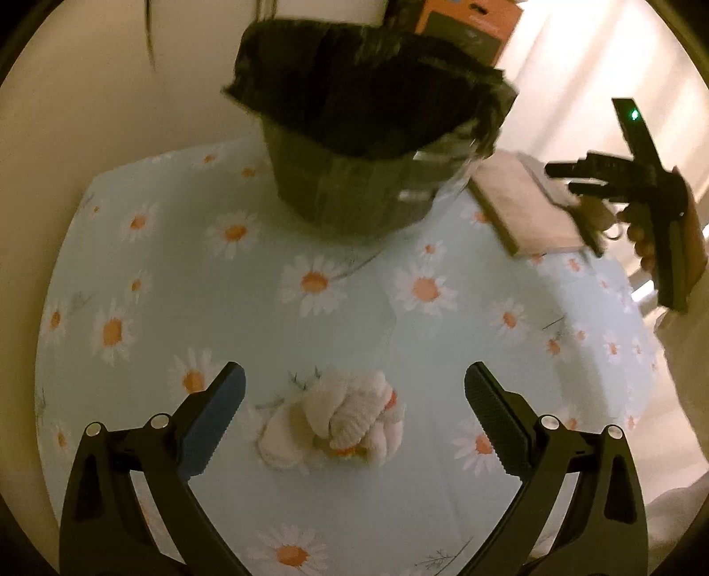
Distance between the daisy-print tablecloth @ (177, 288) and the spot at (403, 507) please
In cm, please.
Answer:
about 26.2 cm
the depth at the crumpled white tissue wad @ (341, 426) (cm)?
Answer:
about 14.3 cm
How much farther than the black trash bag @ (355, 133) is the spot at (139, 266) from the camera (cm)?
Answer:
about 6.7 cm
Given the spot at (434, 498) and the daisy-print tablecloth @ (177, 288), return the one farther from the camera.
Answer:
the daisy-print tablecloth @ (177, 288)
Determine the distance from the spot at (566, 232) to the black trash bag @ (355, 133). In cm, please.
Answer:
about 41.5 cm
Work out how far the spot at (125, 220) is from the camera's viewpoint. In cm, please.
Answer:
about 23.2 cm
